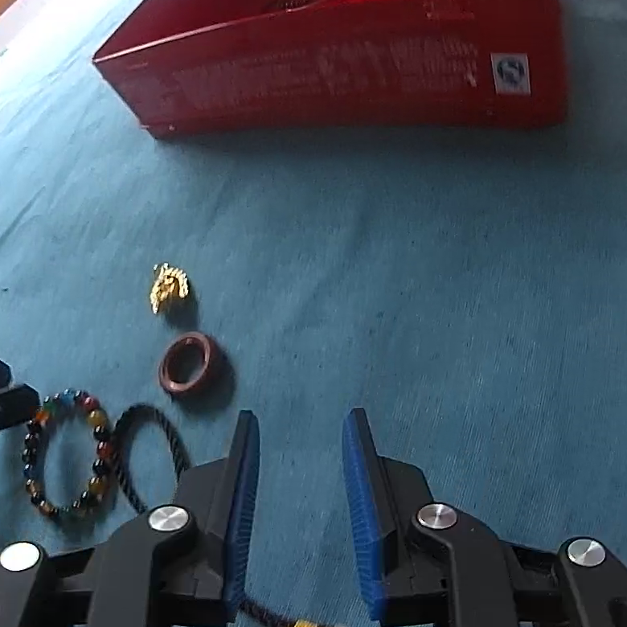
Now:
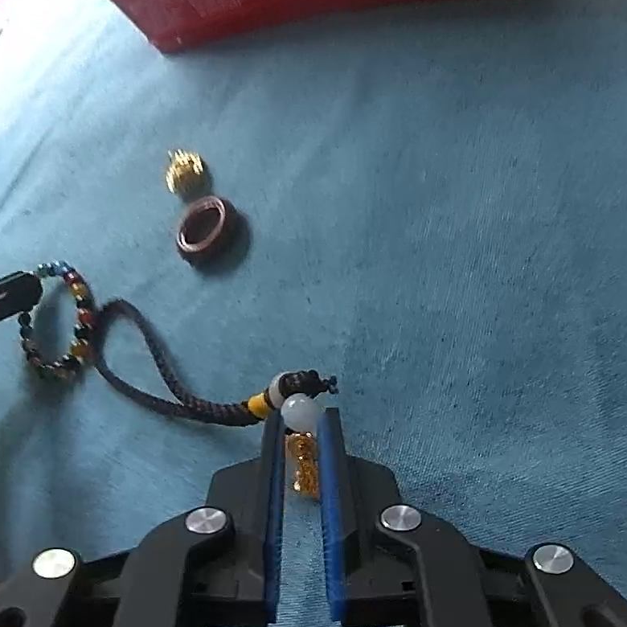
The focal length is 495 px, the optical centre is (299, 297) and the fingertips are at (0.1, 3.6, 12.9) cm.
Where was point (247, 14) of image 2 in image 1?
[246, 115]
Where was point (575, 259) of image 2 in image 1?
[557, 454]
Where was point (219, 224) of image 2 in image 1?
[204, 366]
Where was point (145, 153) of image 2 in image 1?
[130, 257]
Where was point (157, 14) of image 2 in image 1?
[150, 99]
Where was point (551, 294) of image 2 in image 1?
[529, 488]
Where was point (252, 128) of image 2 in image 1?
[242, 253]
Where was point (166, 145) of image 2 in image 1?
[152, 254]
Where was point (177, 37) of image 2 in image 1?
[170, 125]
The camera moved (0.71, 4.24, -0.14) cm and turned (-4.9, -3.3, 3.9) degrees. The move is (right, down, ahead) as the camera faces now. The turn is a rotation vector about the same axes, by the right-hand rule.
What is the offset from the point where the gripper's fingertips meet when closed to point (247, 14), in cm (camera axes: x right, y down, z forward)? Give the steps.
In image 1: (246, 115)
Lens distortion: too large to triangulate
Estimated depth ~ 24.2 cm
Right of the camera ~ -2.9 cm
Down from the camera ~ -15.8 cm
From the fingertips = (right, down, depth) - fingertips = (-2.9, -15.8, 24.2) - (0.1, 3.6, 12.9) = (-3.0, -19.4, 11.3) cm
Is that point where the fingertips would close? no
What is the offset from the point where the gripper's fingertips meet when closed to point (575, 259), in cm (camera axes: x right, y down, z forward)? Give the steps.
In image 1: (557, 454)
Lens distortion: too large to triangulate
Estimated depth ~ 13.1 cm
Right of the camera ~ 8.3 cm
Down from the camera ~ -1.2 cm
From the fingertips = (right, down, depth) - fingertips = (8.3, -1.2, 13.1) - (0.1, 3.6, 12.9) = (8.2, -4.8, 0.2) cm
Is that point where the fingertips would close? no
